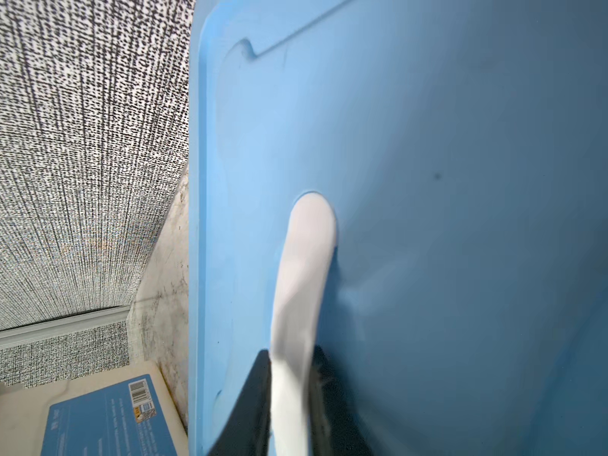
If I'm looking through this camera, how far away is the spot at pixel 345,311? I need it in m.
Somewhere near 0.091 metres.
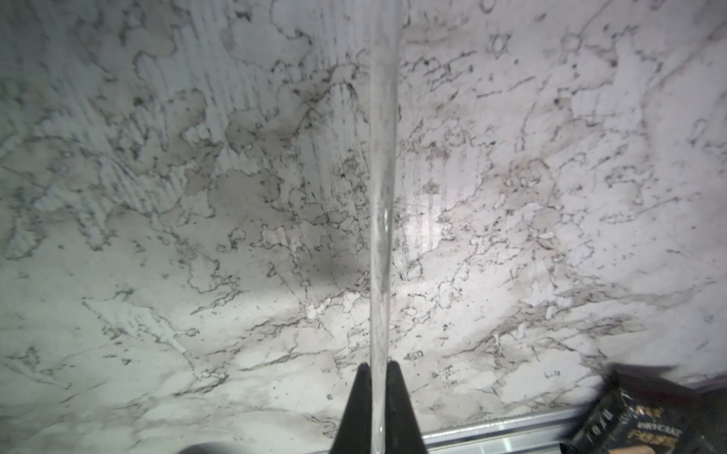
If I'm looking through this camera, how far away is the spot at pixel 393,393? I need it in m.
Somewhere near 0.076 metres.
